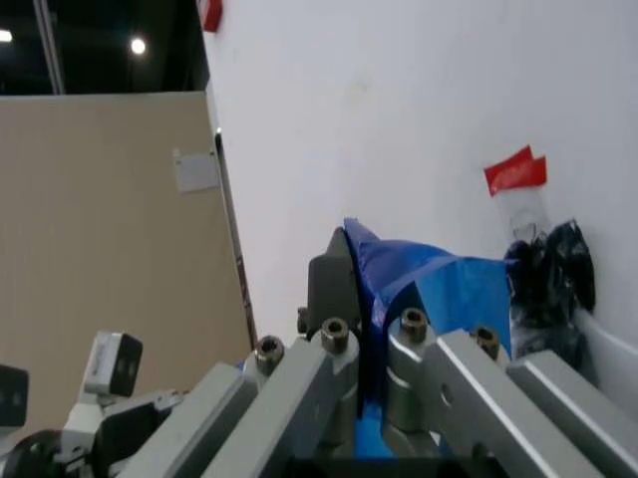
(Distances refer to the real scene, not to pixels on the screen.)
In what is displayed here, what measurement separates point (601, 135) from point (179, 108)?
2.363m

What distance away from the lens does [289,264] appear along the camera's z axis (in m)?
0.738

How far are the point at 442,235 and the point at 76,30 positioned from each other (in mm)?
4590

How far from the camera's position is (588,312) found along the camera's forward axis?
293 mm

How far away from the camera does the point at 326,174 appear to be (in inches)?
23.21

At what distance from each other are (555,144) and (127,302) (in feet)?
6.944

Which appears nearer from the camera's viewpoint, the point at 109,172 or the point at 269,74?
the point at 269,74

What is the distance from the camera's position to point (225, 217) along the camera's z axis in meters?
2.248

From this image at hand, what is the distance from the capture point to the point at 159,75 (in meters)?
4.256

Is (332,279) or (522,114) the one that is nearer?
(332,279)

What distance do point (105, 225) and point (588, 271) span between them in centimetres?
221.5

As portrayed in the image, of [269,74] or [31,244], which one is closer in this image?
[269,74]

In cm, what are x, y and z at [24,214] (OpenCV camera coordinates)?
(-160.1, -11.9, 175.1)

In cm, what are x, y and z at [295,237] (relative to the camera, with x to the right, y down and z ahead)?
(-4.4, -0.9, 70.4)

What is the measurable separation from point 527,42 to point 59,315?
2204 millimetres

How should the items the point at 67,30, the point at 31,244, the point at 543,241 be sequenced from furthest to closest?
the point at 67,30 → the point at 31,244 → the point at 543,241

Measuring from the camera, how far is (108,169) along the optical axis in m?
1.963

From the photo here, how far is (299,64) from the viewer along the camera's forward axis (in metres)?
0.611

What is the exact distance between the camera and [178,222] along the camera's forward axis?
6.899 ft

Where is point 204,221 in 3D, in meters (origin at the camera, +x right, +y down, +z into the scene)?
(-0.750, -0.109, 2.177)

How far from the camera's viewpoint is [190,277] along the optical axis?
82.09 inches

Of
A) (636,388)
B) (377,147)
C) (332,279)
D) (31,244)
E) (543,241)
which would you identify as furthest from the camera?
(31,244)

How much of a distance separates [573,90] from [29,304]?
228.2 cm
